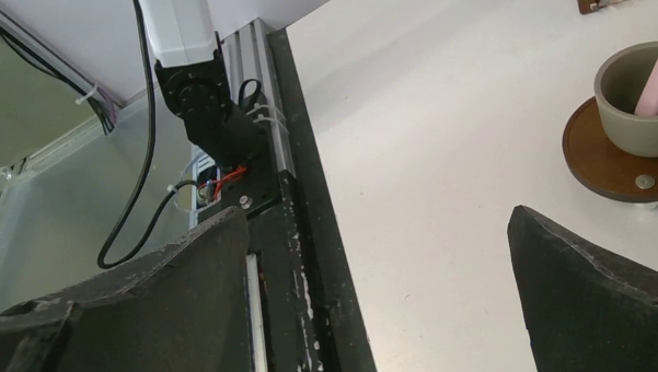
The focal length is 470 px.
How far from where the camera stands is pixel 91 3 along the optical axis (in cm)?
73.0

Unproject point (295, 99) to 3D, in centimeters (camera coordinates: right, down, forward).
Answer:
(-4.2, -11.2, 61.2)

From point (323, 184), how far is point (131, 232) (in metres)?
0.268

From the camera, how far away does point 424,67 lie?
507 mm

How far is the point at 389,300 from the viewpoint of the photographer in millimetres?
373

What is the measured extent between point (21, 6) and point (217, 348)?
78.4cm

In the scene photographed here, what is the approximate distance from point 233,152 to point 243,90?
0.462ft

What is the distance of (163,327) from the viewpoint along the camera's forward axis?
0.096m

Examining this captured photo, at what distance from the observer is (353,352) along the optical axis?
1.207ft

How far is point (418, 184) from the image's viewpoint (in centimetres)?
42.0

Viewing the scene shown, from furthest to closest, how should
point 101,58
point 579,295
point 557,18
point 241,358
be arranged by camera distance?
point 101,58 → point 557,18 → point 241,358 → point 579,295

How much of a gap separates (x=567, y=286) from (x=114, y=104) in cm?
86.0

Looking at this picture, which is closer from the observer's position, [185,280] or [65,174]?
[185,280]

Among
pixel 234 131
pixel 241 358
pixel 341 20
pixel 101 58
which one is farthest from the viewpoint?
pixel 101 58

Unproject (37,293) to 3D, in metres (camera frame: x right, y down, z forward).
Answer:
(-0.361, 0.134, 0.639)

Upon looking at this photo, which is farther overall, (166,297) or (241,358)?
(241,358)

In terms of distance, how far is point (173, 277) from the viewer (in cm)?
10.0

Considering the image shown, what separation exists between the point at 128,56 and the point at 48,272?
1.158 feet

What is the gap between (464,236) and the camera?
367 mm

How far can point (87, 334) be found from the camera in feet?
0.239

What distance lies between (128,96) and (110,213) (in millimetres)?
264

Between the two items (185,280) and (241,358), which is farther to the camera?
(241,358)

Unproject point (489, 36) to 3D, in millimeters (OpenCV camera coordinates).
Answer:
(171, -159, 479)
